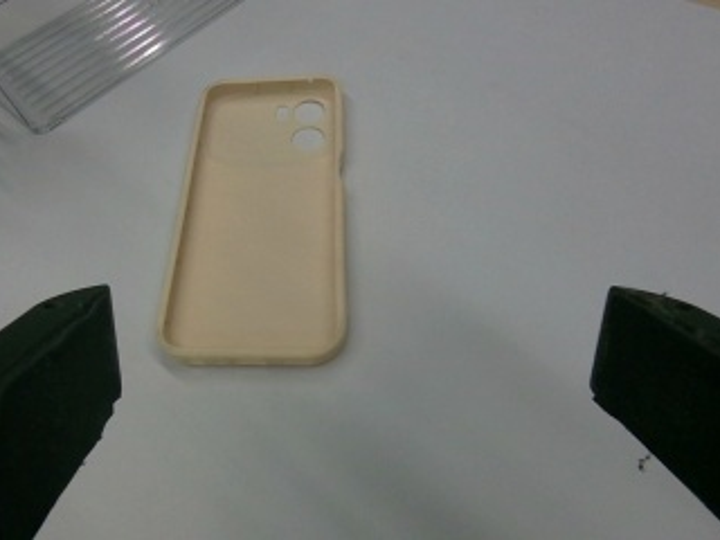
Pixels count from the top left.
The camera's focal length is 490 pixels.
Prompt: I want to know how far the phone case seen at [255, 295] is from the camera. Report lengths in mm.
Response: It's about 220 millimeters away.

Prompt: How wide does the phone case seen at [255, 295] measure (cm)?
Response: Probably around 8.1 centimeters.

